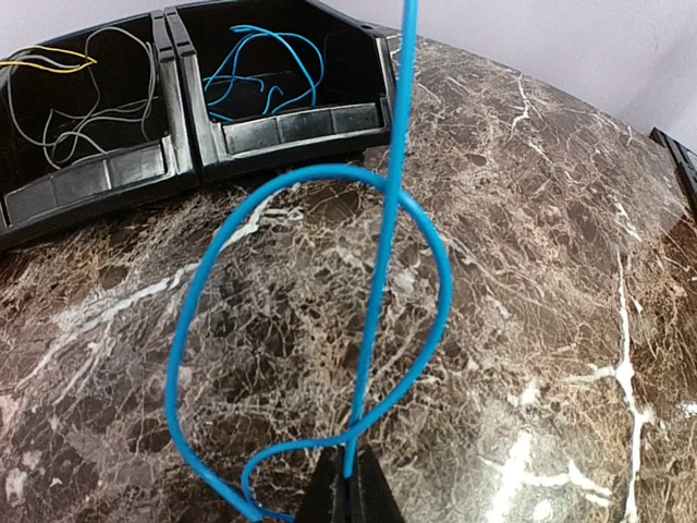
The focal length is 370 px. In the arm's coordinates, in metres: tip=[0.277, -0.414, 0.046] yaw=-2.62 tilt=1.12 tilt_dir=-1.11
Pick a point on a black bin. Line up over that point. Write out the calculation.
Black bin: at (350, 120)
Where the gripper would land: (336, 477)
Gap right in the image ≈ 0.004 m
Gap up in the image ≈ 0.171 m
Image right, in the arm's axes = (cos(yaw), sin(yaw)) = (cos(-2.62), sin(-2.62)) = (-0.867, -0.498)
Image up, in the arm's axes = (-sin(yaw), cos(yaw)) = (0.498, -0.867)
Move = gap right × image right + gap up × image up = 0.004 × (-0.867, -0.498) + 0.171 × (0.498, -0.867) = (0.082, -0.150) m
Goal = tip + move = (0.277, -0.414) + (0.082, -0.150) = (0.359, -0.564) m
Length of the move = √(0.082² + (-0.150)²) = 0.171 m
Lined up before moving (within 0.02 m)? 0.171 ≥ 0.02, so no
